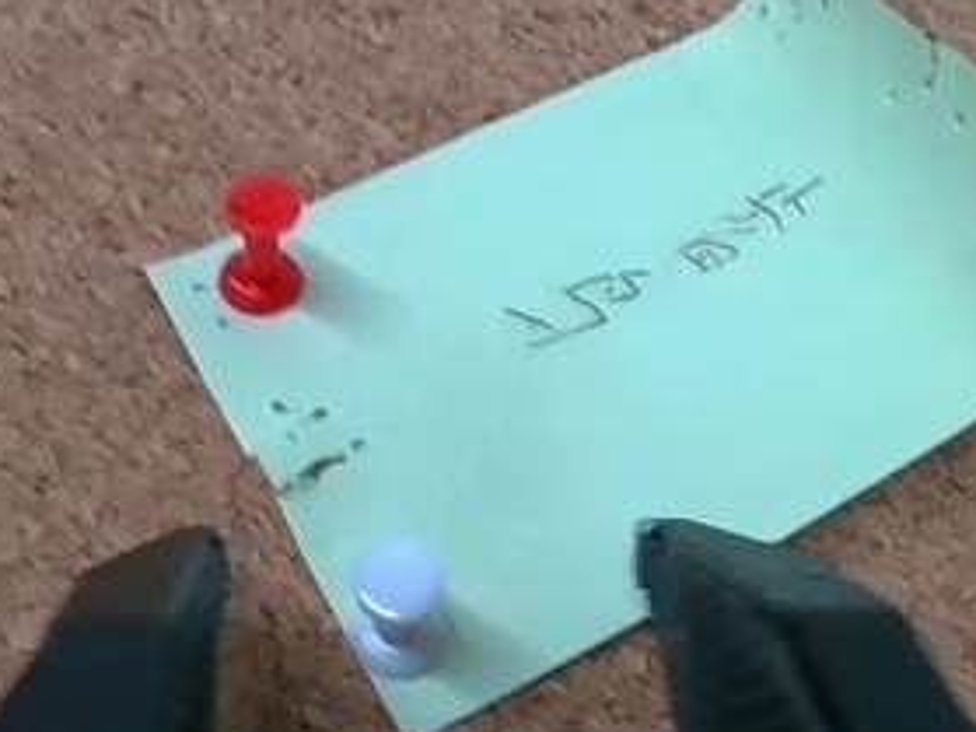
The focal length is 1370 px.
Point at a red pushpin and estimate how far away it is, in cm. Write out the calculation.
Location: (264, 243)
Endpoints: (262, 173), (262, 316)
Span in the image = 316 - 173 = 143 px
Physical span ≈ 1.3 cm
Depth = focal length * physical span / span in the image = 1370 * 1.3 / 143 = 12.5 cm
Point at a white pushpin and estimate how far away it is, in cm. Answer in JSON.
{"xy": [393, 593], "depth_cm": 10.7}
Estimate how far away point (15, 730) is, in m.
0.07
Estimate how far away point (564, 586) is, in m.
0.11
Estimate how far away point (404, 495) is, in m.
0.12
